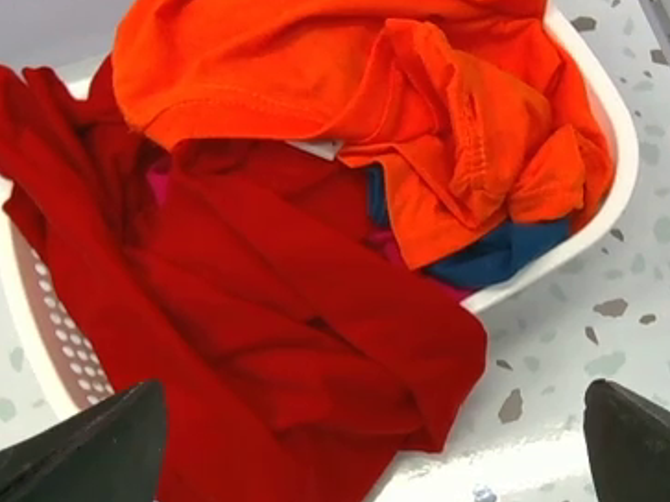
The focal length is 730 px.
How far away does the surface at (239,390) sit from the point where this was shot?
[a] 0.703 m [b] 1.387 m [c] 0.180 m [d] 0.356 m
[d]
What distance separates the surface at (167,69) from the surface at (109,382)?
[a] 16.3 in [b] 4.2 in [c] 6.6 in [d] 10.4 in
[c]
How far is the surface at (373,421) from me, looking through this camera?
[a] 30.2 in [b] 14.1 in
[b]
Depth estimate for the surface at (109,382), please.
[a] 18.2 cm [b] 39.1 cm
[b]
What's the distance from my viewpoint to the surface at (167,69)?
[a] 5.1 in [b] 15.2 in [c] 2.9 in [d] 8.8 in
[b]
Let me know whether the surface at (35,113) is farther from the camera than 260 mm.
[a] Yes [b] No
[a]
